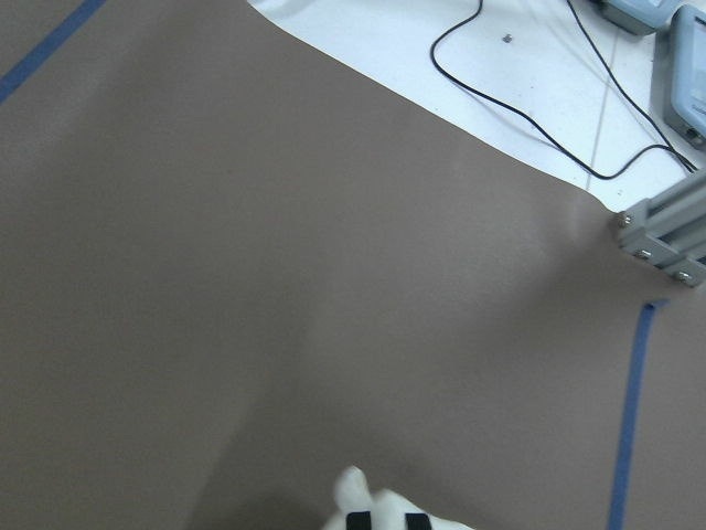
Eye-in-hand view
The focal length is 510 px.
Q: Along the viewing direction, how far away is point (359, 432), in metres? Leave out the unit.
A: 0.28
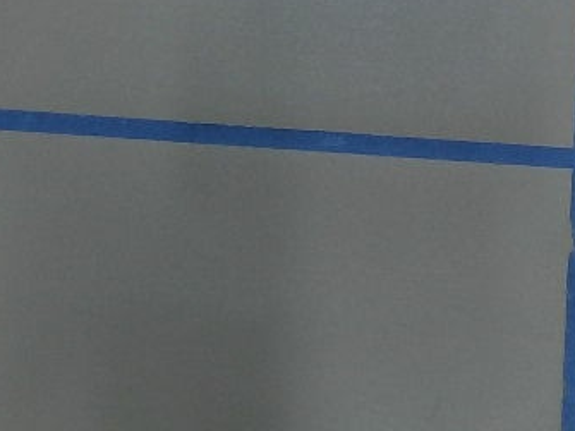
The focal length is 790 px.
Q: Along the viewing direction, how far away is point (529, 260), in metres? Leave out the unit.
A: 0.37
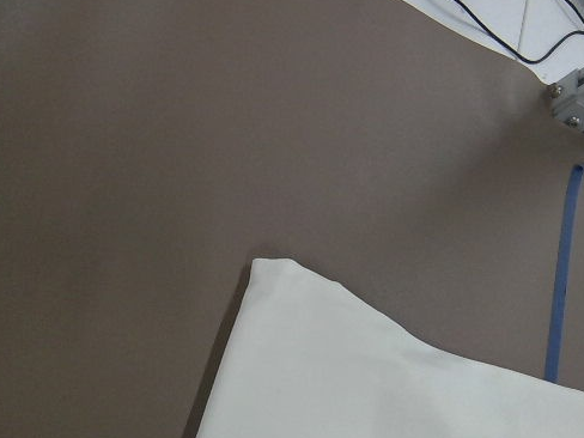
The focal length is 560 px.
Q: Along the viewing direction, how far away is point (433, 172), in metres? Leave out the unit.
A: 0.37
